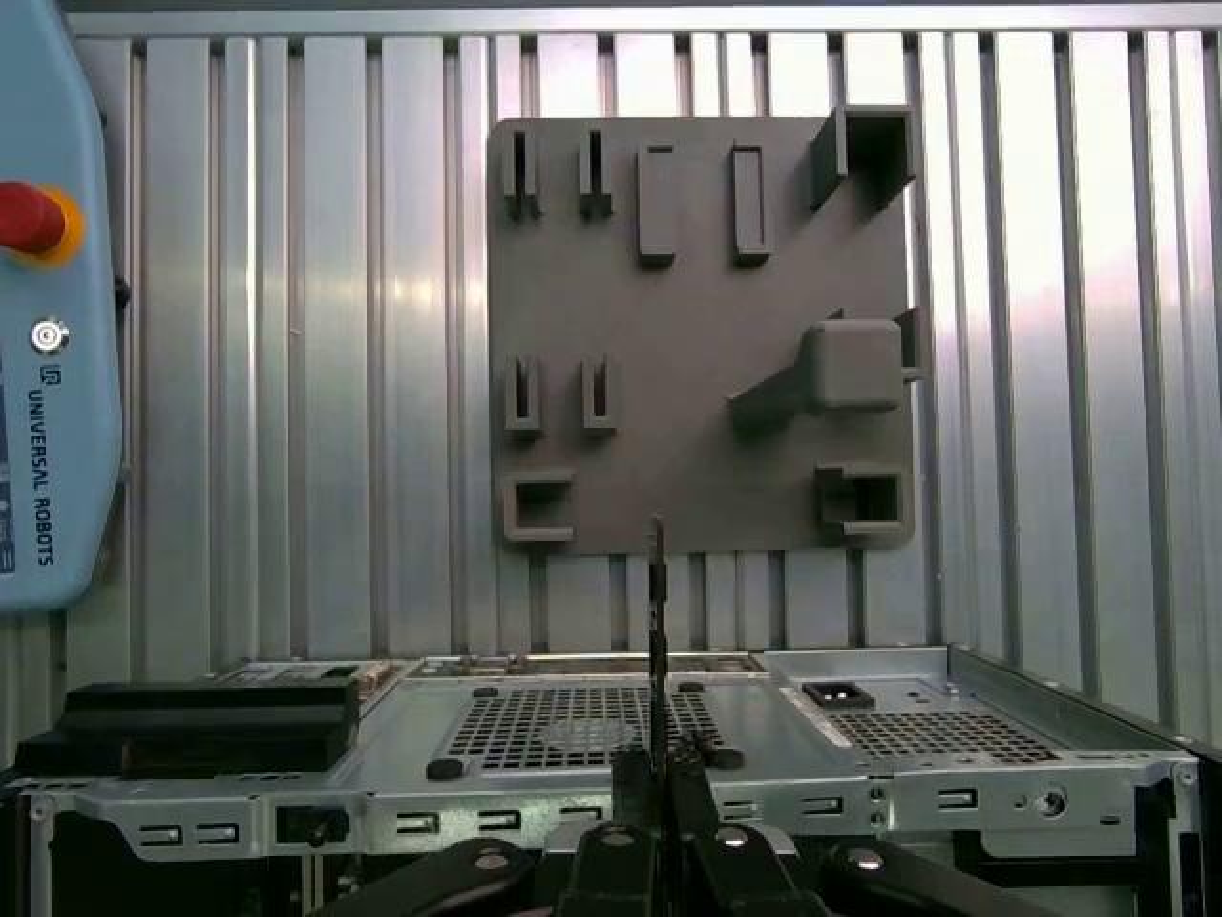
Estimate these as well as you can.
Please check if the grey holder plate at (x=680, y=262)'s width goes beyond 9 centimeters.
Yes
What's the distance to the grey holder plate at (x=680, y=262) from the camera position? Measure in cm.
It's roughly 37 centimeters from the lens.
